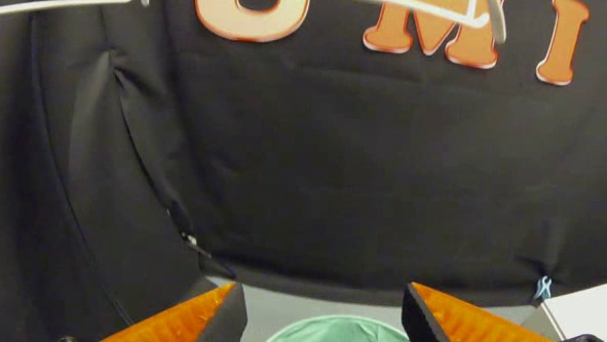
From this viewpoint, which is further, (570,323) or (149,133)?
(149,133)

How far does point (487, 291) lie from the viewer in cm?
116.7

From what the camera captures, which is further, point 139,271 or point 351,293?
point 351,293

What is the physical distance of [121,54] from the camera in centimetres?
82.8

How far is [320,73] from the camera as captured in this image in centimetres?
88.9

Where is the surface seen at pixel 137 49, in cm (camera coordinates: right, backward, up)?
(-50.7, -83.2, 39.9)

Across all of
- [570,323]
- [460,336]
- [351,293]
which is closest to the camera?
[460,336]

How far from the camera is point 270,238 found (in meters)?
1.25

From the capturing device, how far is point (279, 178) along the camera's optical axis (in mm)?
1102

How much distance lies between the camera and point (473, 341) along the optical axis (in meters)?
0.09

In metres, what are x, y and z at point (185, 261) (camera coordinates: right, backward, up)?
(-0.479, -1.227, -0.419)

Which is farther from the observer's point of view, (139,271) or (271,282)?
(271,282)

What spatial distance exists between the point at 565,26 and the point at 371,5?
56.5cm

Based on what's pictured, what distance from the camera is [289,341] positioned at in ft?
2.18

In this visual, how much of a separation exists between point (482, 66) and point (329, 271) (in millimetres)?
1039

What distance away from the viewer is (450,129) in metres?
0.88

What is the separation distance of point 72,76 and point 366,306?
1416mm

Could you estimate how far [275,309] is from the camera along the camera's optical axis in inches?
47.87

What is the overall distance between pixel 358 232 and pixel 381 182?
0.26 meters

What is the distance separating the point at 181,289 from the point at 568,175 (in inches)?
58.64

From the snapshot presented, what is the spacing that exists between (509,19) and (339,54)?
49.8cm

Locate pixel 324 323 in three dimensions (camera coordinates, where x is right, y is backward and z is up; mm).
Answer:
(43, -714, -417)

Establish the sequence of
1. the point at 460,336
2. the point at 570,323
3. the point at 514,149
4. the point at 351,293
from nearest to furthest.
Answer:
the point at 460,336
the point at 570,323
the point at 514,149
the point at 351,293
